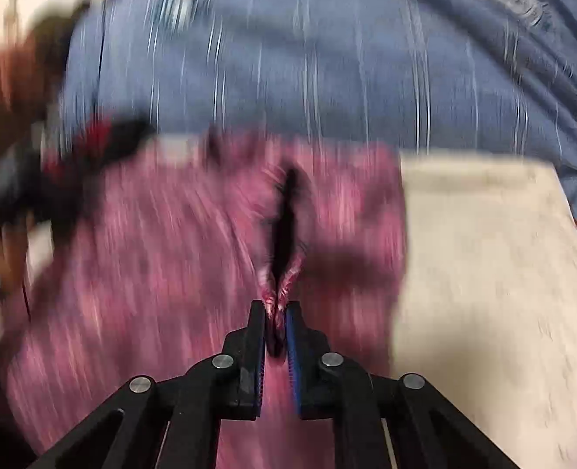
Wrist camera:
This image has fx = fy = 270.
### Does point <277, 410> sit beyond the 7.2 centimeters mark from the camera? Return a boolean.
true

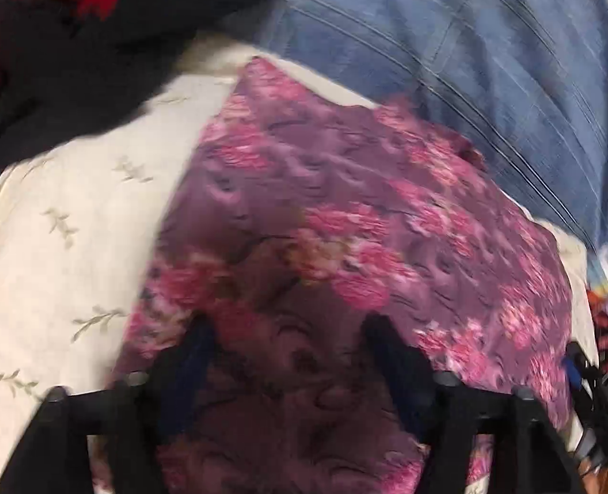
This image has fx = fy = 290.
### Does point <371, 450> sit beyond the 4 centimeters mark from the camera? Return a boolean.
true

